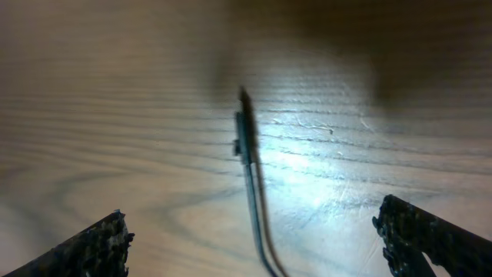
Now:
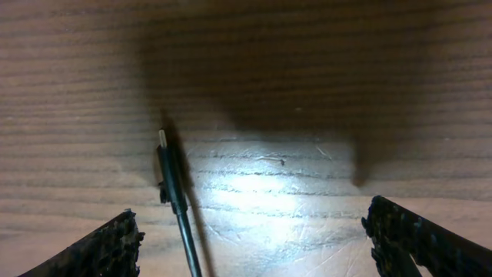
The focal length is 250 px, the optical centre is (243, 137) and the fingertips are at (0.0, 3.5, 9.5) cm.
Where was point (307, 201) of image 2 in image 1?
[350, 166]
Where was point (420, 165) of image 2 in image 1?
[456, 143]
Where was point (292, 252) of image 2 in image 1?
[333, 209]
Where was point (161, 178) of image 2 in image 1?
[235, 136]
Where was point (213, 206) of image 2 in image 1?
[271, 164]
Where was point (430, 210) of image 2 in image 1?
[464, 185]
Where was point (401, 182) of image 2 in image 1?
[437, 157]
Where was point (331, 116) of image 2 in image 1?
[375, 95]
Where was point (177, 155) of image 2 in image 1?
[248, 121]
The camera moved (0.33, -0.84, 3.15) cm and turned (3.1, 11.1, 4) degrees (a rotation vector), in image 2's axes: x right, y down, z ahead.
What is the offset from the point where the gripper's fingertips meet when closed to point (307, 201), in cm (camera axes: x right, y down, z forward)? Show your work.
Match in image 1: (350, 166)
Lens distortion: small
Corrected for the turn = (350, 166) rotated by (-3.1, -11.1, -4) degrees = (299, 172)
Disparity in y = 172 - 201 = -29 px
Pixels from centre = 172 - 137 = 35 px
Depth = (focal length · move down - pixels from centre · move ahead) / disparity = (250 · (-0.84) - 35 · 3.15) / (-29) = (-210 - 110.25) / (-29) = -320.25 / (-29) = 11.0 cm
Right of the camera = (x - centre x) · depth / focal length = (307 - 243) · 11.0 / 250 = 2.8 cm
Down from the camera = (y - centre y) · depth / focal length = (201 - 137) · 11.0 / 250 = 2.8 cm
From the fingertips = (right, down, depth) - fingertips = (2.8, 2.8, 11.0) - (0.0, 3.5, 9.5) = (2.8, -0.7, 1.5) cm
Is that point where the fingertips would close? no
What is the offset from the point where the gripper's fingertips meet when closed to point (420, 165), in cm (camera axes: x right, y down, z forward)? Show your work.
Match in image 1: (456, 143)
Lens distortion: small
Corrected for the turn = (456, 143) rotated by (-3.1, -11.1, -4) degrees = (384, 144)
Disparity in x = 384 - 420 = -36 px
Pixels from centre = 384 - 243 = 141 px
Depth = (focal length · move right - pixels from centre · move ahead) / disparity = (250 · 0.33 - 141 · 3.15) / (-36) = (82.5 - 444.15) / (-36) = -361.65 / (-36) = 10.0 cm
Right of the camera = (x - centre x) · depth / focal length = (420 - 243) · 10.0 / 250 = 7.1 cm
Down from the camera = (y - centre y) · depth / focal length = (165 - 137) · 10.0 / 250 = 1.1 cm
From the fingertips = (right, down, depth) - fingertips = (7.1, 1.1, 10.0) - (0.0, 3.5, 9.5) = (7.1, -2.4, 0.5) cm
Is that point where the fingertips would close? no
